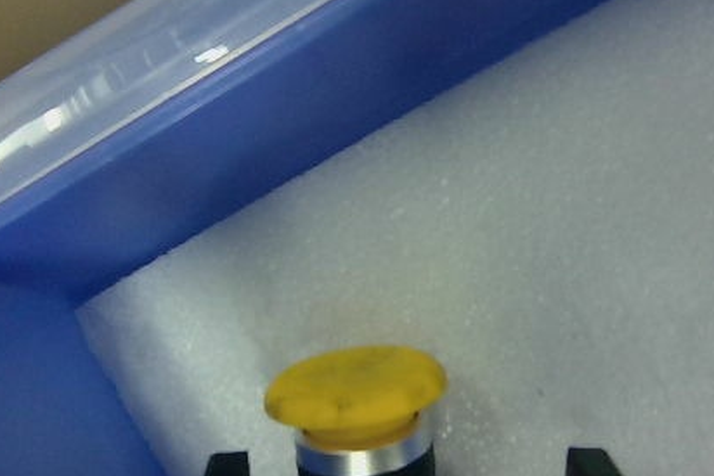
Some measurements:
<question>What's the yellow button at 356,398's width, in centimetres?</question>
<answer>3.8</answer>
